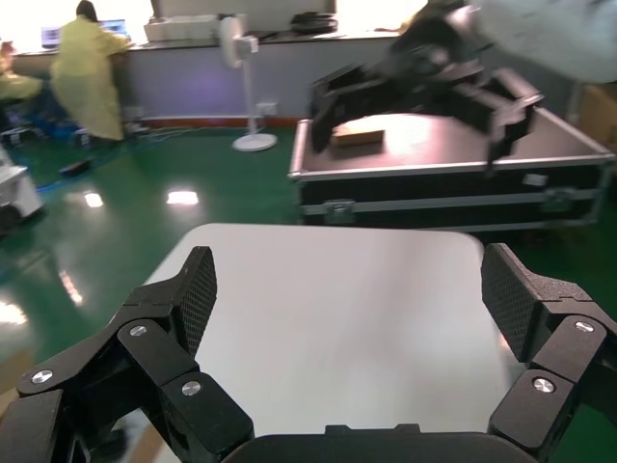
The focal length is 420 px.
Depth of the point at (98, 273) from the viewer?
1.90 meters.

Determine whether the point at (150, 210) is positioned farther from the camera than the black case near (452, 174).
Yep.

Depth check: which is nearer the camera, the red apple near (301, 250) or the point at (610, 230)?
No red apple visible.

